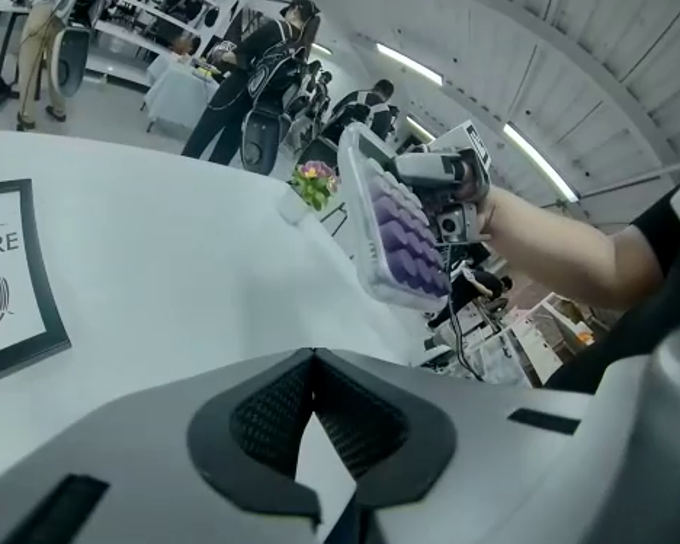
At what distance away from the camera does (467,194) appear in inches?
9.13

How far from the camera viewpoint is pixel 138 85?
152.6cm

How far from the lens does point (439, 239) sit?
0.271 m

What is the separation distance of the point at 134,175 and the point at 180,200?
0.083m

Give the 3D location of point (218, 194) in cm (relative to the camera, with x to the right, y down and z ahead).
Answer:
(-22.6, -14.2, 35.2)

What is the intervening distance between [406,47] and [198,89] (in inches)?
134.36

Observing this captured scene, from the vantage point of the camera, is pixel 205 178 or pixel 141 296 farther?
pixel 205 178

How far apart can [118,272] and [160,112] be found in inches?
86.66

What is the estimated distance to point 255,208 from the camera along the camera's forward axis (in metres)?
0.418

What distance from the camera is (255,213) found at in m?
0.409

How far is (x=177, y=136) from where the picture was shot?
165.5cm

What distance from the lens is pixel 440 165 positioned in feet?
0.651

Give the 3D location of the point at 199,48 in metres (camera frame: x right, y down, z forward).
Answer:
(-1.696, -2.786, 1.551)

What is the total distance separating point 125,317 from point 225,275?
0.456 ft

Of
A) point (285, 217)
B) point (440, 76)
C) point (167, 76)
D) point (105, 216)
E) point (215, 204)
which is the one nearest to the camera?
point (105, 216)

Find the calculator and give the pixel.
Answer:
(400, 229)

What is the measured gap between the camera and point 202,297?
0.749ft

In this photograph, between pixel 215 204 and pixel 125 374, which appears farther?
pixel 215 204
